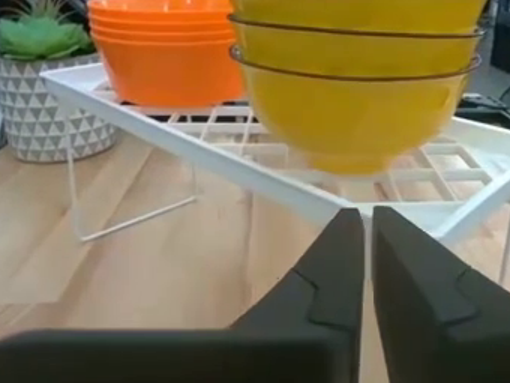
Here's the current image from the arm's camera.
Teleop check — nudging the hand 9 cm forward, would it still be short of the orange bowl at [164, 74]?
Yes
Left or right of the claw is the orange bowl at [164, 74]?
left
